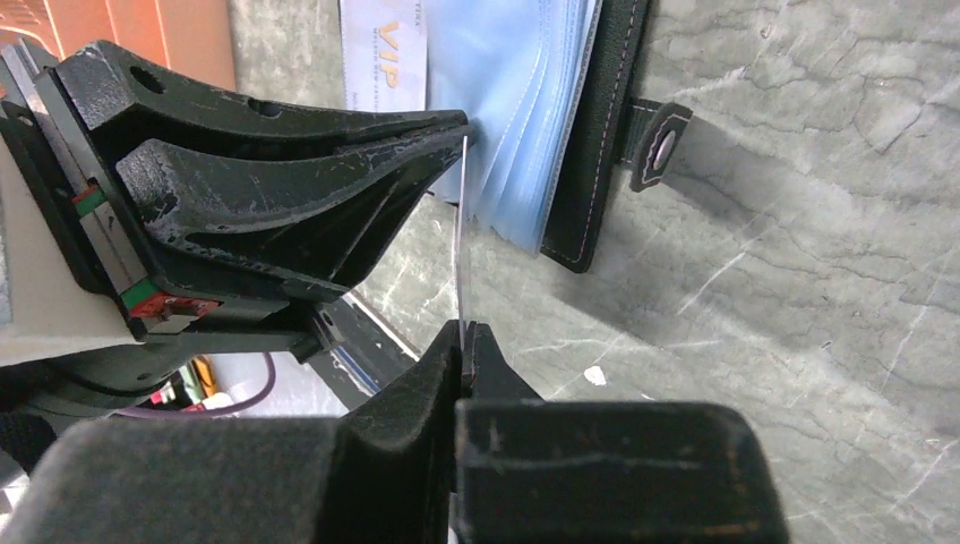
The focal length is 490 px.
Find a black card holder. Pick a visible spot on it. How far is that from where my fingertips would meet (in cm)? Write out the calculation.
Where the fingertips would meet: pixel (469, 331), depth ≈ 14.9 cm
Black card holder: pixel (628, 130), depth ≈ 15.3 cm
Forward = object depth - fingertip depth = 15.3 - 14.9 = 0.4 cm
Right of the fingertips ≈ 5.0 cm
Down from the fingertips ≈ -6.2 cm
Total distance = √(forward² + right² + down²) = √(0.4² + 5.0² + (-6.2)²) = 8.0 cm
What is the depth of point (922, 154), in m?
0.11
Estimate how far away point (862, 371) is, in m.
0.13
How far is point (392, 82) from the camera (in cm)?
21.6
